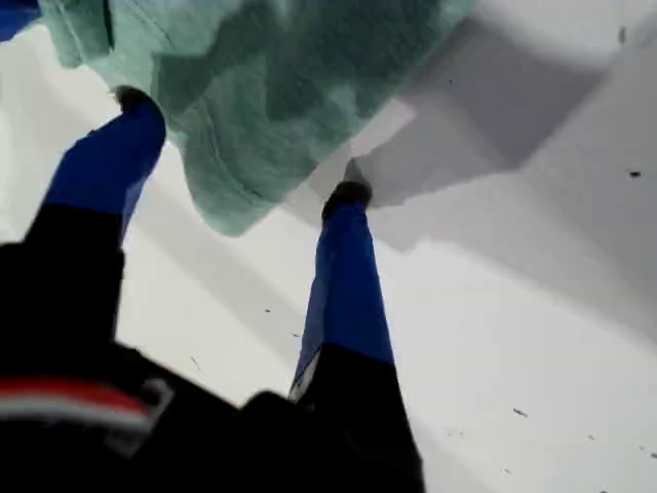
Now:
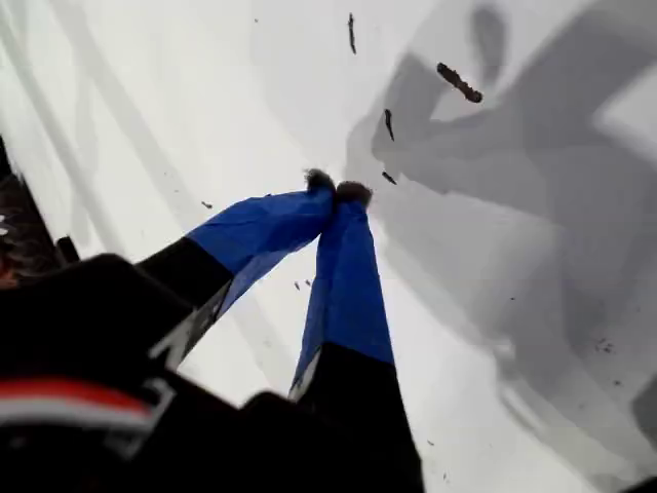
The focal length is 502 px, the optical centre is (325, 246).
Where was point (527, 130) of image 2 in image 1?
out of view
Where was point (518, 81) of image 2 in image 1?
out of view
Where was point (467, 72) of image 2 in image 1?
out of view
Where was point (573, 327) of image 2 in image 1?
out of view
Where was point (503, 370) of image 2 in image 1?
out of view
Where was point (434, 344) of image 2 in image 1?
out of view
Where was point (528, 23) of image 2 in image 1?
out of view
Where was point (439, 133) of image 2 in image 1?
out of view
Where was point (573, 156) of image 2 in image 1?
out of view
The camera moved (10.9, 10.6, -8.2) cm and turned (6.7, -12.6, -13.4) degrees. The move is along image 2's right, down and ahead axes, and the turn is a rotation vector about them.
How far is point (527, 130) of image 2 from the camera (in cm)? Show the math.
In image 1: out of view, so can't triangulate
Depth by eye ≈ 13.5 cm
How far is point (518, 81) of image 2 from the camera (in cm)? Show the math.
In image 1: out of view, so can't triangulate
Depth by eye ≈ 13.2 cm
